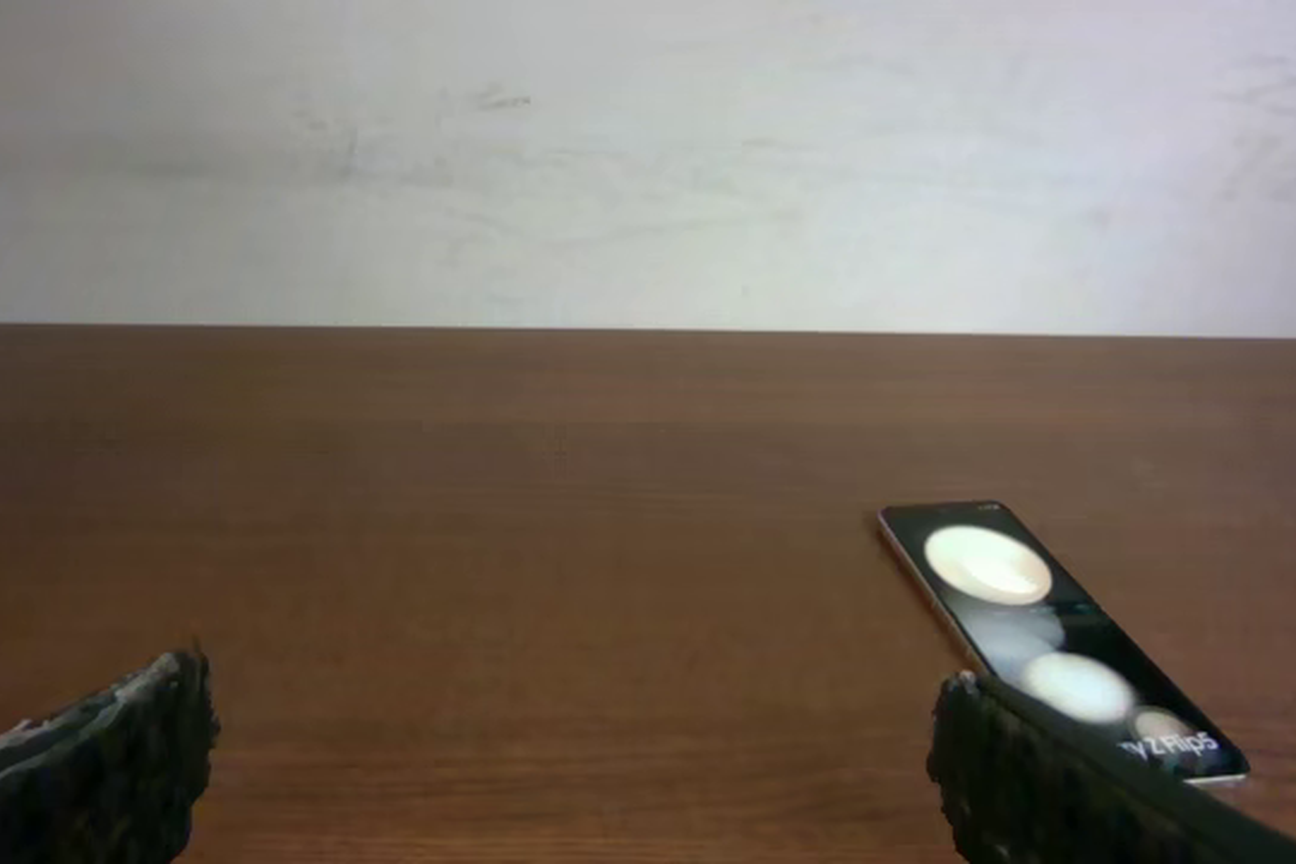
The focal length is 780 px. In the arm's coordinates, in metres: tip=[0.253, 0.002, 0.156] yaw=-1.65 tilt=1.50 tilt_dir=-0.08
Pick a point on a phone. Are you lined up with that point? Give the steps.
Phone: at (1045, 639)
Where the gripper would land if it went straight down: below the image
Gap right in the image ≈ 0.199 m
Gap up in the image ≈ 0.181 m
Image right, in the arm's axes = (cos(yaw), sin(yaw)) = (cos(-1.65), sin(-1.65)) = (-0.079, -0.997)
Image up, in the arm's axes = (-sin(yaw), cos(yaw)) = (0.997, -0.079)
Move = gap right × image right + gap up × image up = 0.199 × (-0.079, -0.997) + 0.181 × (0.997, -0.079) = (0.165, -0.213) m
Target = tip + move = (0.253, 0.002) + (0.165, -0.213) = (0.418, -0.211) m
Length of the move = √(0.165² + (-0.213)²) = 0.269 m
Lined up (within 0.02 m)? 0.269 ≥ 0.02, so no
